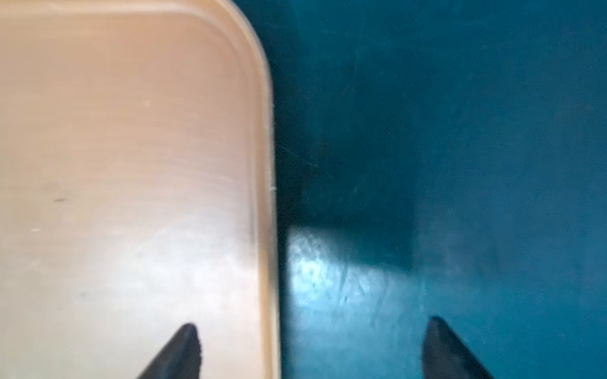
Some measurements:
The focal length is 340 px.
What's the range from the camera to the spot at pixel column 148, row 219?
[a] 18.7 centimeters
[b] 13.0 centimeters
b
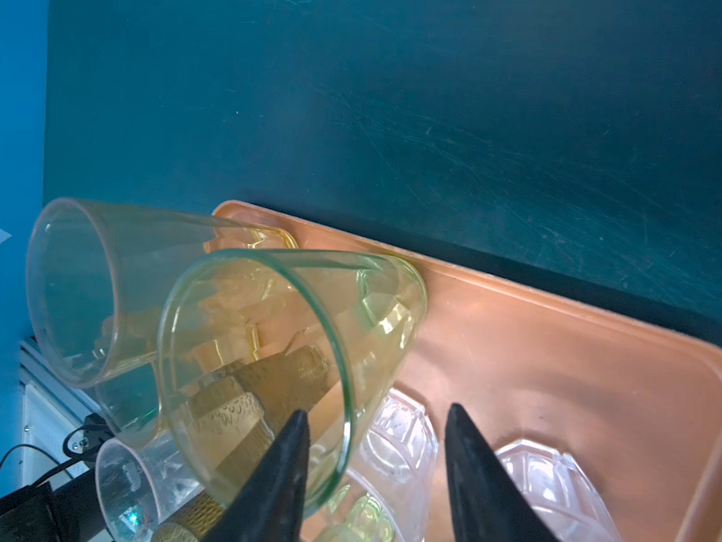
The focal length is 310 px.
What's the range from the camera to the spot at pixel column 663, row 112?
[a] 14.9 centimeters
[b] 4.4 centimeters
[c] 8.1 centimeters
a
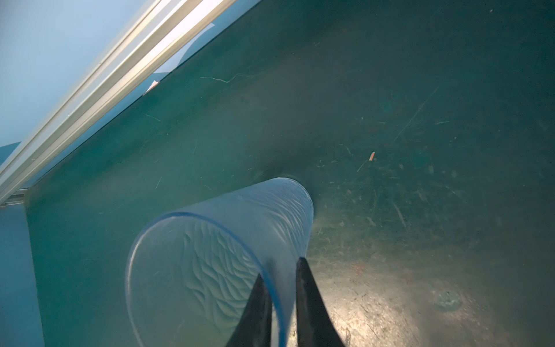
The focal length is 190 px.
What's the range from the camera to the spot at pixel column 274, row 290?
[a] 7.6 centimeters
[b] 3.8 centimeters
a
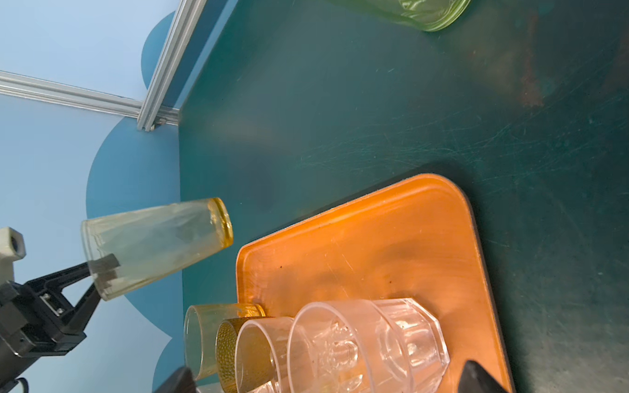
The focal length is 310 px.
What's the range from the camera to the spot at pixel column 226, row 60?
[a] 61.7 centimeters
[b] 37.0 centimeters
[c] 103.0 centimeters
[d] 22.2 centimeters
a
